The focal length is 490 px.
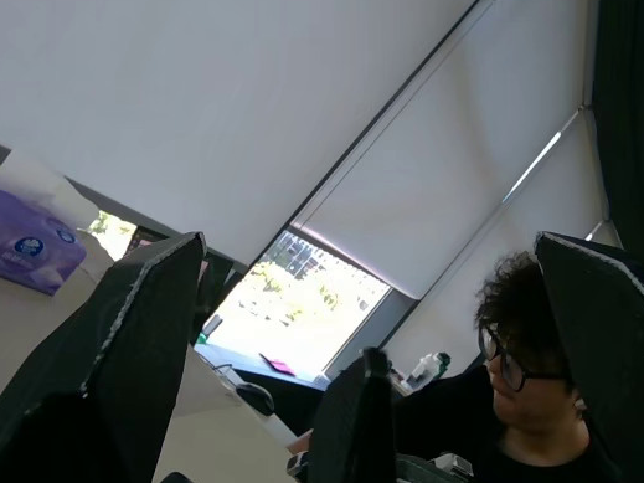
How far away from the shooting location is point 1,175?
0.48 m

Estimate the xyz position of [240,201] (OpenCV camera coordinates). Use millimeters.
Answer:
(-187, -92, 1115)

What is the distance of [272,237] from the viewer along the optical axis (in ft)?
4.11

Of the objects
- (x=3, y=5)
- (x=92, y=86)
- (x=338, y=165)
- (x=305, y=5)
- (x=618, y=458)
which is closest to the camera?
(x=618, y=458)

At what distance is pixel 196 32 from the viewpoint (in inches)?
32.74

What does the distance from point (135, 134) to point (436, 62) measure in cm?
82.9

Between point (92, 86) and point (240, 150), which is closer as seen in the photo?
point (92, 86)

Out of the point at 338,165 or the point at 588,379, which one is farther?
the point at 338,165

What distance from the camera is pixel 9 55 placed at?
63.3cm

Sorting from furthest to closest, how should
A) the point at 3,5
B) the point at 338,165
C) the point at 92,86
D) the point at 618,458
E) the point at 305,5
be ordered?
the point at 338,165 > the point at 305,5 > the point at 92,86 > the point at 3,5 > the point at 618,458

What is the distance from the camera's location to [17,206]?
48.4 centimetres

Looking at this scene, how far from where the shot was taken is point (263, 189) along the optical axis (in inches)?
45.12

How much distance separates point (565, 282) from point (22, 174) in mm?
542

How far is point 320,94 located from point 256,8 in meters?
0.27

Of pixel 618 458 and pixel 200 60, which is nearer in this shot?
pixel 618 458

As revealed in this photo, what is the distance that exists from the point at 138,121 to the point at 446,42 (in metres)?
0.85

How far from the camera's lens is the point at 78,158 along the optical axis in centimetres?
78.4

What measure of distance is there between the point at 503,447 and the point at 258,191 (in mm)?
725

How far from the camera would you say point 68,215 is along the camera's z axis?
0.52 meters

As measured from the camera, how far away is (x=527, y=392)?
769mm

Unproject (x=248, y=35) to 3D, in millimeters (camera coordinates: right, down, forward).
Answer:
(-138, -391, 901)

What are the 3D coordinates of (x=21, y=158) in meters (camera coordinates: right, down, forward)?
(-0.306, -0.085, 0.492)

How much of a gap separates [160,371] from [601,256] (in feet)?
0.25
